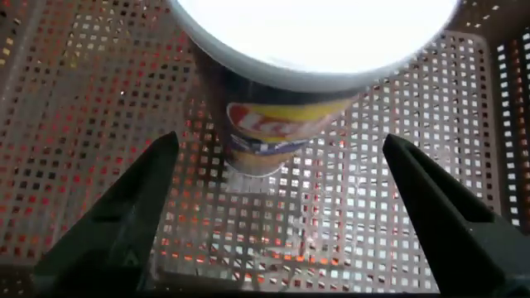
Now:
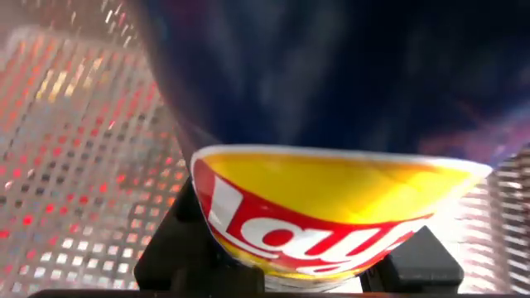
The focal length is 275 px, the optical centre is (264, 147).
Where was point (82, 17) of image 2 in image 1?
out of view
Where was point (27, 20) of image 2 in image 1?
out of view
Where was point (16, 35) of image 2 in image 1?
out of view
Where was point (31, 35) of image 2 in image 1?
out of view
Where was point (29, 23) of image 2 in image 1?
out of view
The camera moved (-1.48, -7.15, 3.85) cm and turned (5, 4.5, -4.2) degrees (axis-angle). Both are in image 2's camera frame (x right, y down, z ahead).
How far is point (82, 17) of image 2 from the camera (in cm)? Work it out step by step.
In image 1: out of view, so can't triangulate
Depth by eye ≈ 23.1 cm
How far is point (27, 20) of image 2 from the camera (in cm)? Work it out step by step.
In image 1: out of view, so can't triangulate
Depth by eye ≈ 23.8 cm
